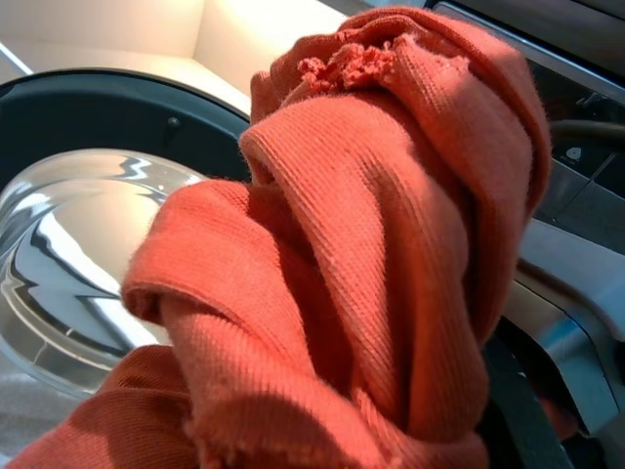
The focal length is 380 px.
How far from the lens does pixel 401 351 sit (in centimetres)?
6.6

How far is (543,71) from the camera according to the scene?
30.0 cm

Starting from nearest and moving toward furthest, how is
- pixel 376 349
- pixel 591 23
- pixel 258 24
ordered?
pixel 376 349, pixel 591 23, pixel 258 24

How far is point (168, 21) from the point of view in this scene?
0.759 meters

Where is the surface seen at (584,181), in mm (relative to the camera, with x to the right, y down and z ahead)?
(217, -45, 307)

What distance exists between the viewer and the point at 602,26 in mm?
275

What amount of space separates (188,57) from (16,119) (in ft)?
2.055

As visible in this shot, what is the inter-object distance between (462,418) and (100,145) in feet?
1.121

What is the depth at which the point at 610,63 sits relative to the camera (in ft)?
0.912

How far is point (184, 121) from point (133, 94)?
4.2 cm

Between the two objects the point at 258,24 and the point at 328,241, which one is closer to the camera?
the point at 328,241

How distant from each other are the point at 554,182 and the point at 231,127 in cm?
27.5

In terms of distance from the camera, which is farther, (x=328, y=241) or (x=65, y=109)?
(x=65, y=109)

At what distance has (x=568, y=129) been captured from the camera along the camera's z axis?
0.990ft

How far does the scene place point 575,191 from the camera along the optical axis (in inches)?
12.30

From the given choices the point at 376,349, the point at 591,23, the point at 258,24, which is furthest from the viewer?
the point at 258,24

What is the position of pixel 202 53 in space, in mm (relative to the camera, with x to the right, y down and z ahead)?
(-236, -396, 822)

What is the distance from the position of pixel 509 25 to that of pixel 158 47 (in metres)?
0.705

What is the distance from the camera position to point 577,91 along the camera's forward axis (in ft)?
0.960

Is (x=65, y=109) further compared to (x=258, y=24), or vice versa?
(x=258, y=24)

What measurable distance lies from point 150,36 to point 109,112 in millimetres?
565

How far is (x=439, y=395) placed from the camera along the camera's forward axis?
63 millimetres

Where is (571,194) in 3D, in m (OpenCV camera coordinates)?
(0.213, -0.035, 0.315)
